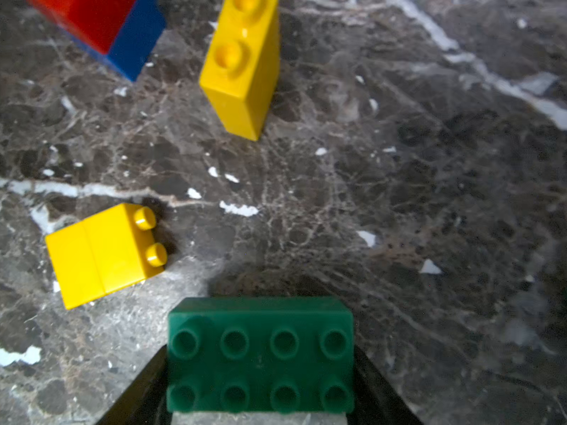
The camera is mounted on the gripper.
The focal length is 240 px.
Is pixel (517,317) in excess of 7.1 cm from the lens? Yes.
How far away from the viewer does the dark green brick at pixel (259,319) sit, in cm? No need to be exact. 8
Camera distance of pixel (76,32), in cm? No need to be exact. 8
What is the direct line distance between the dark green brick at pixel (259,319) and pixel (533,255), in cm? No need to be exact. 12
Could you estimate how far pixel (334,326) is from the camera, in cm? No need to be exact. 8
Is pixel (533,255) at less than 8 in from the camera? Yes.
